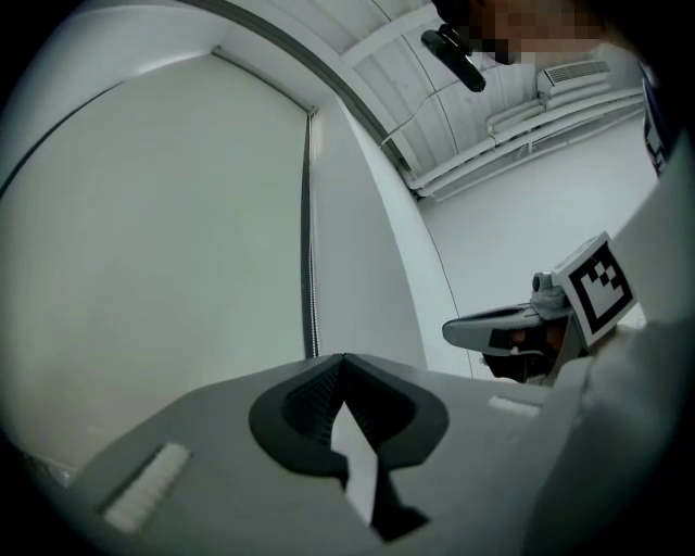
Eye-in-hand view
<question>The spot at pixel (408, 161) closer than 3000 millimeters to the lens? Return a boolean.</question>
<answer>true</answer>
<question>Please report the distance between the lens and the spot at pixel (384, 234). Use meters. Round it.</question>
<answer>0.29</answer>
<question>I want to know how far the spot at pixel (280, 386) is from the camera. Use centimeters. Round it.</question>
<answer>7</answer>
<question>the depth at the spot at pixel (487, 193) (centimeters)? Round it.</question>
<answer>134</answer>
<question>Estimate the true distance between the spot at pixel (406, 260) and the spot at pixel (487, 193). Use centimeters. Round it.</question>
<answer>201</answer>
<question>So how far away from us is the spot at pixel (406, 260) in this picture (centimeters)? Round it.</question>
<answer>27</answer>
